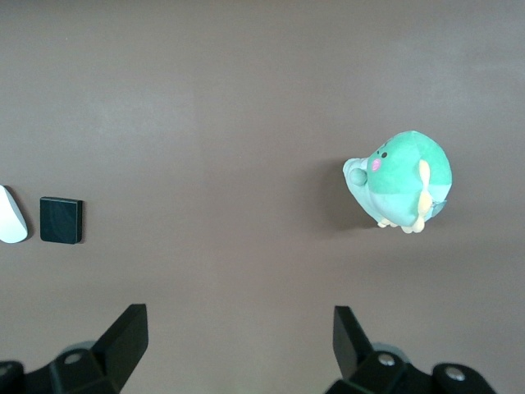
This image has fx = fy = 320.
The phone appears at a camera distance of 59 centimetres.
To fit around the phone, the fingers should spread 8 centimetres.
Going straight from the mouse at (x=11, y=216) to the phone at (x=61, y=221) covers 10 centimetres.
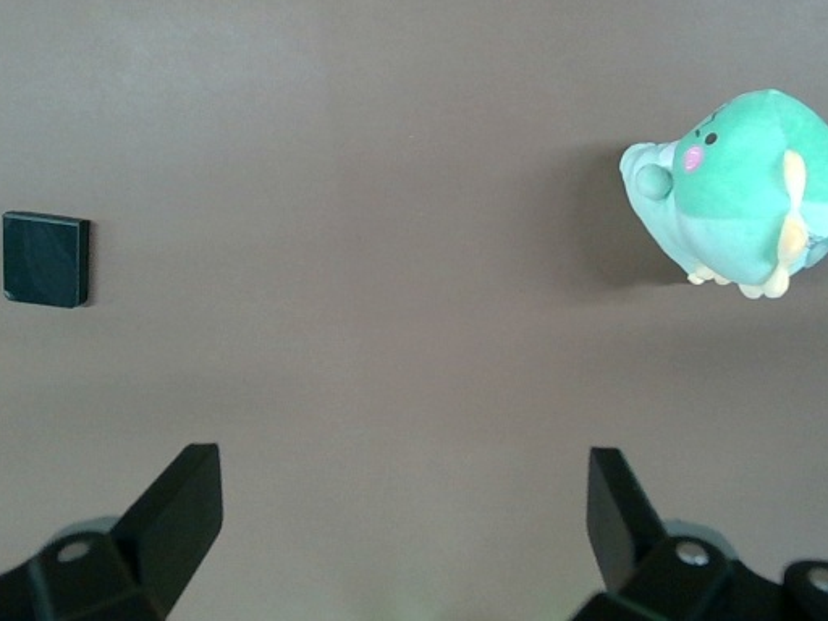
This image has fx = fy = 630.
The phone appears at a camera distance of 58 centimetres.
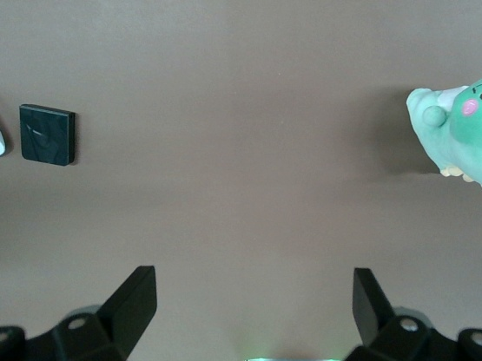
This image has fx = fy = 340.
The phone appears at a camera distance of 50 centimetres.
